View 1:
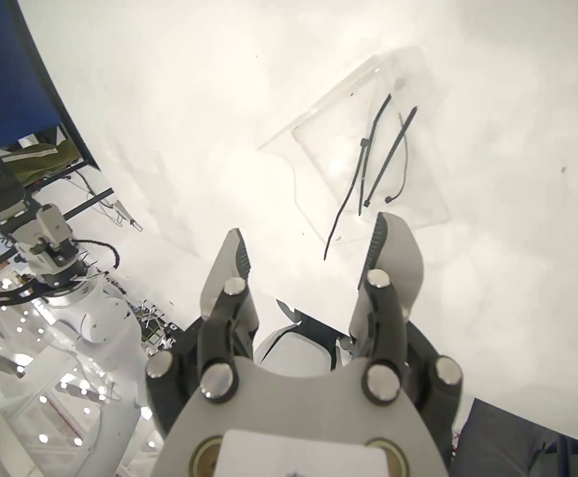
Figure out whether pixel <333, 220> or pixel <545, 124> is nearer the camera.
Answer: pixel <545, 124>
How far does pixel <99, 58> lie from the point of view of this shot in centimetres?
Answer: 22.5
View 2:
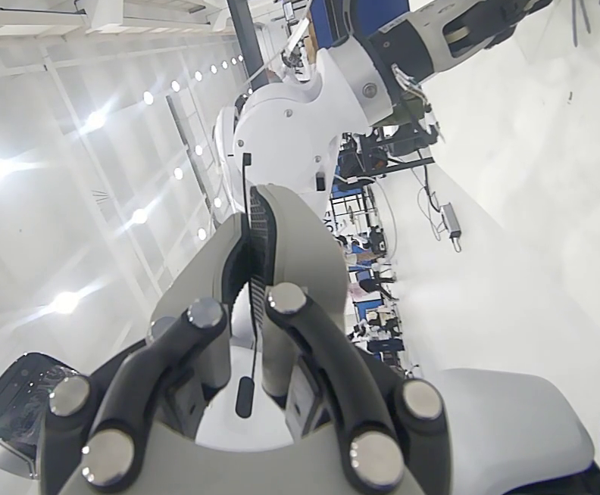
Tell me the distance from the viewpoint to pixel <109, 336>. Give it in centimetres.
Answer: 434.2
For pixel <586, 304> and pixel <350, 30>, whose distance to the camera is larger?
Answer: pixel <586, 304>
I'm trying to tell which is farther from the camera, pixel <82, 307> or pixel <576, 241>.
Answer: pixel <82, 307>
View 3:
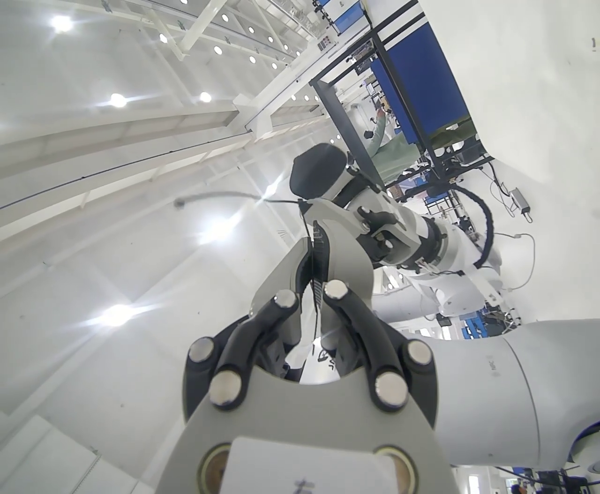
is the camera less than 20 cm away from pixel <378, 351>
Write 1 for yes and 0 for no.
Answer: 1
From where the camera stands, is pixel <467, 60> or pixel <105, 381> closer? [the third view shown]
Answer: pixel <467, 60>
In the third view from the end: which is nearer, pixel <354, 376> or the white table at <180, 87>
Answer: pixel <354, 376>
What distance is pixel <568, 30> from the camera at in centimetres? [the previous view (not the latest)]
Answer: 30.1
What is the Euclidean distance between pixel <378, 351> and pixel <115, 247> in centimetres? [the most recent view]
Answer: 426.7
